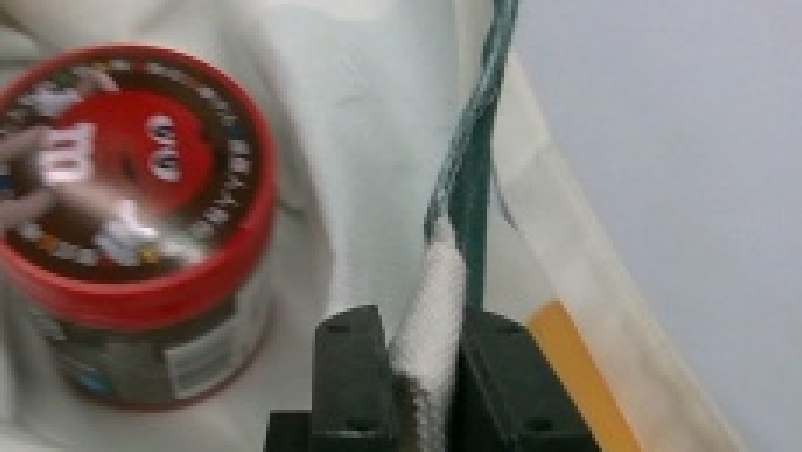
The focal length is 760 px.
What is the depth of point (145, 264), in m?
0.149
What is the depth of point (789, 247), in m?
0.265
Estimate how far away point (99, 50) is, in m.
0.170
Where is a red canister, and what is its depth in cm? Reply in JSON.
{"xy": [117, 187], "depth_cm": 15.3}
